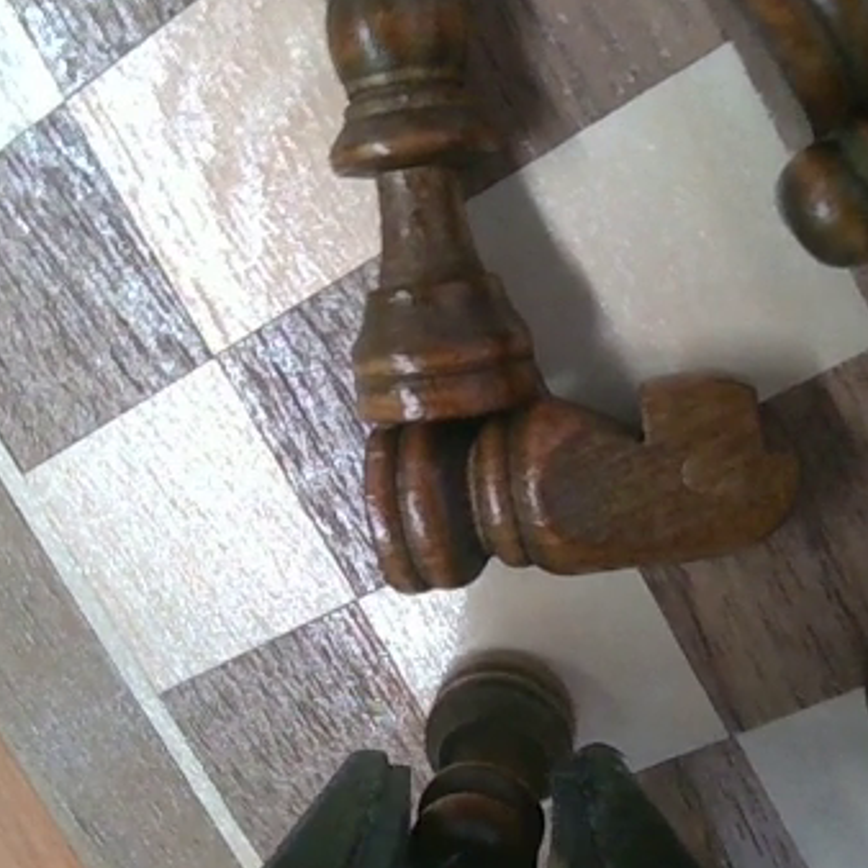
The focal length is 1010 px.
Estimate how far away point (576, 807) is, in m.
0.075
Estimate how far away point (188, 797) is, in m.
0.124
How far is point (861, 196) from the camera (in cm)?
8.0
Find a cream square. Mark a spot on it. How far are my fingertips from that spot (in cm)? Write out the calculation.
Where the fingertips would meet: pixel (479, 799), depth ~ 9.5 cm
Cream square: pixel (214, 121), depth ~ 10.1 cm
Forward = object depth - fingertip depth = 10.1 - 9.5 = 0.6 cm
Right of the fingertips ~ -2.7 cm
Down from the fingertips ~ -6.6 cm
Total distance = sqrt(forward**2 + right**2 + down**2) = sqrt(0.6**2 + (-2.7)**2 + (-6.6)**2) = 7.2 cm
